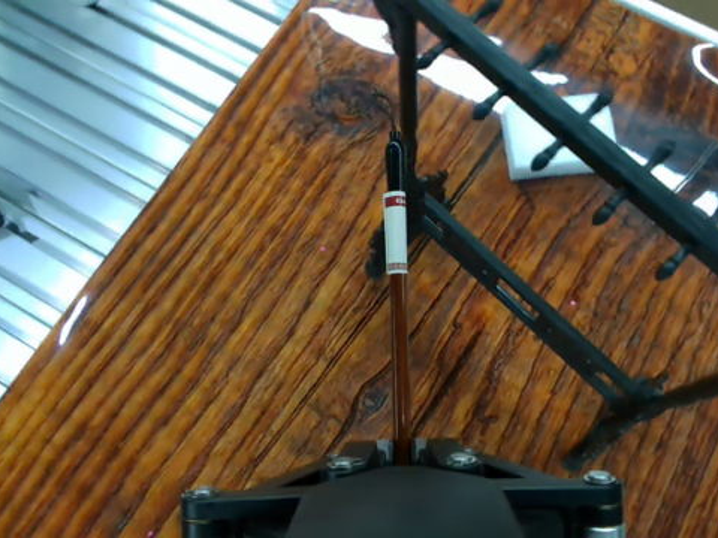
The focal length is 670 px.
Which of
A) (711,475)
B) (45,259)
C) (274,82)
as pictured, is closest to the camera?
(711,475)

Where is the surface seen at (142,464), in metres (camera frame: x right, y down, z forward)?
(-0.187, 0.169, 0.601)

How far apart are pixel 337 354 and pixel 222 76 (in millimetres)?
315

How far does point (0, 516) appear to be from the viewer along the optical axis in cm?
59.5

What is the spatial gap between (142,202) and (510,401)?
0.398 metres

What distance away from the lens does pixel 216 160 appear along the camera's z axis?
68.3cm

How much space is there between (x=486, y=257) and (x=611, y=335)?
18.5cm

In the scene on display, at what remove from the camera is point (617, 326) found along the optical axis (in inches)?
24.07

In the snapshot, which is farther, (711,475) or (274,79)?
(274,79)

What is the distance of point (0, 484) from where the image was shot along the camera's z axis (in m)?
0.602

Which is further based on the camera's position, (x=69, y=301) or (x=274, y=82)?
(x=274, y=82)

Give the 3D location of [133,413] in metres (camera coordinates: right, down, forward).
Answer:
(-0.198, 0.128, 0.614)

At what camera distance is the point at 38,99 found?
0.714m

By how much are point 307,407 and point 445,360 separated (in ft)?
0.429

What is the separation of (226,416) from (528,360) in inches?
10.87

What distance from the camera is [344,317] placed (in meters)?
0.629

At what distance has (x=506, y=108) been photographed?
66.1cm

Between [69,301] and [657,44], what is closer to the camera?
[69,301]

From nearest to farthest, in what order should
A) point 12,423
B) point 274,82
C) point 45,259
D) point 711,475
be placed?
point 711,475 < point 12,423 < point 45,259 < point 274,82

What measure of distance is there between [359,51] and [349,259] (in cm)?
22.9

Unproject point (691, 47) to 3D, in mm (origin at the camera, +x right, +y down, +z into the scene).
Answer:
(348, -232, 690)

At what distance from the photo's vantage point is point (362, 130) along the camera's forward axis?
68.5cm

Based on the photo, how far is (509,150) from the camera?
25.85 inches
